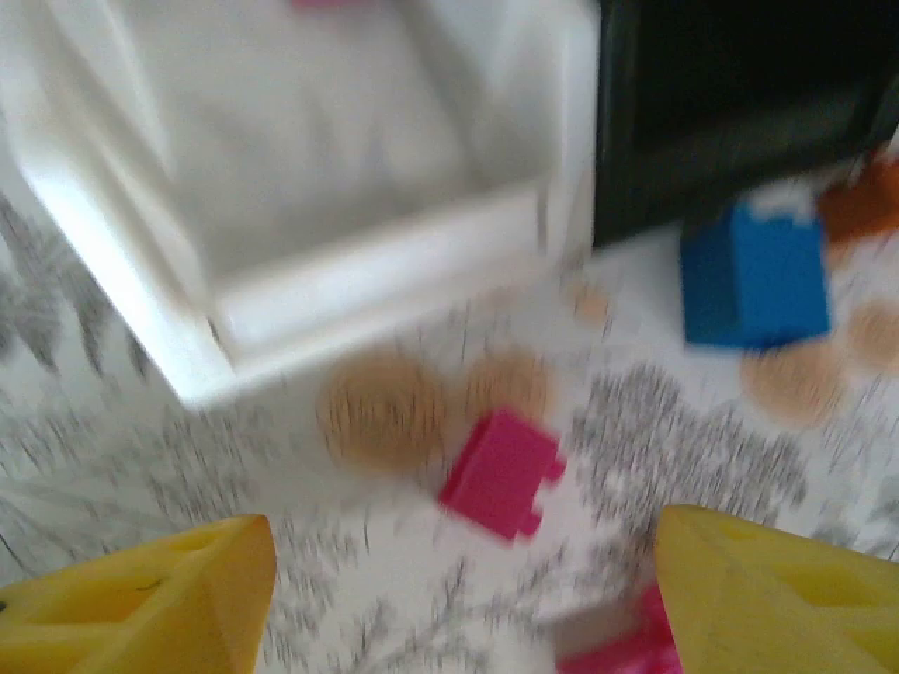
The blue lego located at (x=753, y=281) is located 128 mm from the end effector's fingertips.
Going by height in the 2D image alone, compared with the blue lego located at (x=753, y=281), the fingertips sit lower.
